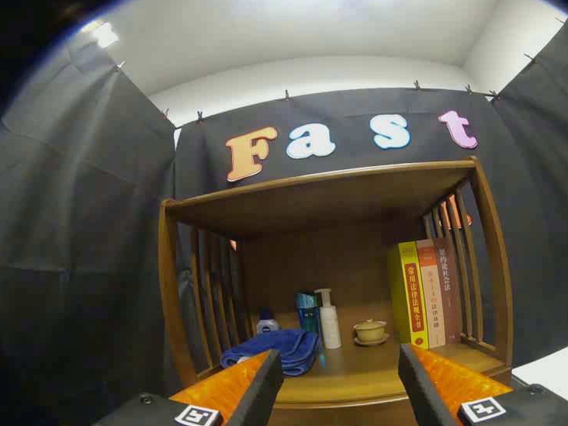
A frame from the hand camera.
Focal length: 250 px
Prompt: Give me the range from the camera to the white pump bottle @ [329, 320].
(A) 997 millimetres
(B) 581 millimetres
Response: (B)

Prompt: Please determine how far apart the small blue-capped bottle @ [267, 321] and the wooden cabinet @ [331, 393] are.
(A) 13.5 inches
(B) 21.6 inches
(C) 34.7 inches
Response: (A)

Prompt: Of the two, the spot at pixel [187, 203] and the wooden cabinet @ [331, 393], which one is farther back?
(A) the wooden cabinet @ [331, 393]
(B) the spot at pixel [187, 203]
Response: (B)

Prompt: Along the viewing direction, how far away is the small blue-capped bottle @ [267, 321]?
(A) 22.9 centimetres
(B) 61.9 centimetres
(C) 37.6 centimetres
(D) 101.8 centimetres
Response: (B)

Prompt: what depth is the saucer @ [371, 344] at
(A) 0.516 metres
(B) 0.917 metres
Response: (A)

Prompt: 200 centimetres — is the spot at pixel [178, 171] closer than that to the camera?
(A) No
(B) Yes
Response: (B)

